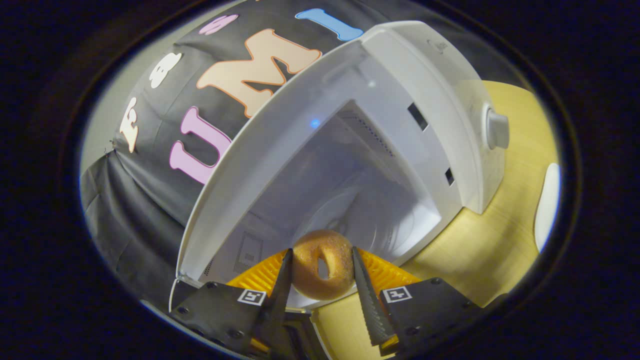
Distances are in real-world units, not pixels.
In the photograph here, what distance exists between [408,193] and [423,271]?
0.425 feet

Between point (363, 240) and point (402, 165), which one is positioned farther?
point (363, 240)

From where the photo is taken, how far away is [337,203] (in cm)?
30.3

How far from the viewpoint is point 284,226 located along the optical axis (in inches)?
12.96

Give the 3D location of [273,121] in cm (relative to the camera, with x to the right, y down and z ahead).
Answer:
(-2.4, -3.5, 7.2)

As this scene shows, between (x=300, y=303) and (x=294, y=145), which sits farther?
(x=300, y=303)

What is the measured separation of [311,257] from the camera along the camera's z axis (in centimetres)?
12.1

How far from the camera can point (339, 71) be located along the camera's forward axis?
6.6cm

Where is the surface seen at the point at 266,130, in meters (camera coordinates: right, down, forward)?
(-0.027, -0.030, 0.073)

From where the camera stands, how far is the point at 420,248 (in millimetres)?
162

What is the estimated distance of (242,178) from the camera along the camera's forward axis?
8.1 cm

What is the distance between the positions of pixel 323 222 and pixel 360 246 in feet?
0.333

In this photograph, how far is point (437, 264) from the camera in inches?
5.67

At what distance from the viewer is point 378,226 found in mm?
210

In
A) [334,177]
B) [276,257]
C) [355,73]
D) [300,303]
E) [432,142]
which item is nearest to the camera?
[355,73]

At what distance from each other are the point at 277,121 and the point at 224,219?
7.6cm

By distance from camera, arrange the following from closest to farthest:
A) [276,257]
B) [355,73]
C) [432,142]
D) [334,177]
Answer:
[355,73] < [432,142] < [276,257] < [334,177]

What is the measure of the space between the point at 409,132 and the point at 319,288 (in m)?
0.147

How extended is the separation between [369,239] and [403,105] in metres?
0.192

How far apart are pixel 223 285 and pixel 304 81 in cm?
13.4

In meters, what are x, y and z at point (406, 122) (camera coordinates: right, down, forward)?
(0.056, -0.045, 0.088)

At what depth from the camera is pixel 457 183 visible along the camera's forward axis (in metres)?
0.120

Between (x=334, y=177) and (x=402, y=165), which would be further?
(x=334, y=177)
